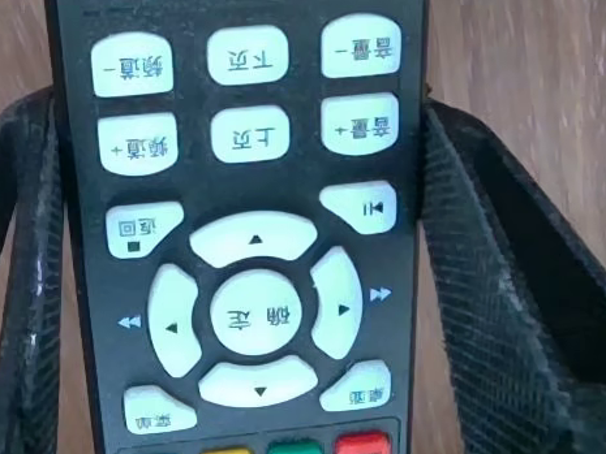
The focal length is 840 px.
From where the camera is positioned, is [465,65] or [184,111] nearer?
[184,111]

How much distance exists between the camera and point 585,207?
0.628 feet

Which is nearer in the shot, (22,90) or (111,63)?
(111,63)

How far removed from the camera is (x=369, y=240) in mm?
123

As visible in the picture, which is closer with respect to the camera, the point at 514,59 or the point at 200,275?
the point at 200,275

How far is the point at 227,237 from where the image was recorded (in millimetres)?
118

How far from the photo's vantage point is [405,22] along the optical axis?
0.367ft

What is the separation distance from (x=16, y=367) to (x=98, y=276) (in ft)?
0.129

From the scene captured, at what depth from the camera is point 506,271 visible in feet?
0.319

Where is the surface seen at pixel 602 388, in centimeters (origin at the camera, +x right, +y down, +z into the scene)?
(2.7, 1.5, 8.6)

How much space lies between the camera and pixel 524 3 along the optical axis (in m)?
0.166

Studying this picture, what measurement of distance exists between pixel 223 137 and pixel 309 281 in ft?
0.082

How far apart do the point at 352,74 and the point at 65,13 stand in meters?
0.038

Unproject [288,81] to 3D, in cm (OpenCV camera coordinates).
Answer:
(-0.2, -1.9, 11.1)

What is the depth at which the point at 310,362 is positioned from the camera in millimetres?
128

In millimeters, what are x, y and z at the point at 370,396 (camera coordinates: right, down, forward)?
(9, 25, 132)

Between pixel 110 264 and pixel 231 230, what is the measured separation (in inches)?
0.69

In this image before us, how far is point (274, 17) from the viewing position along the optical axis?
107 mm

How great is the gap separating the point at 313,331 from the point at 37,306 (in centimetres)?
5.0

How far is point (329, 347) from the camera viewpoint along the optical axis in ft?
0.418
